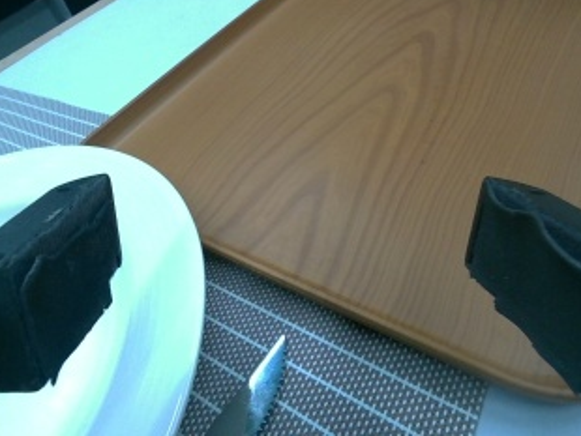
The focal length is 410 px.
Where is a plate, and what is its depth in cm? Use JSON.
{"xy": [119, 393], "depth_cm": 11.7}
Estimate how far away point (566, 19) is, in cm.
23.7
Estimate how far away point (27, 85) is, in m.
0.356
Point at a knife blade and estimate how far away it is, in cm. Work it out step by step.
Position in the image: (240, 420)
Edge pixels: (244, 385), (270, 405)
Size in the image = sqrt((270 - 244)**2 + (405 - 385)**2) = 33 px
True size ~ 1.0 cm
Distance = focal length * true size / size in the image = 410 * 1.0 / 33 = 12.4 cm
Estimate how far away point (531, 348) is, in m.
0.122
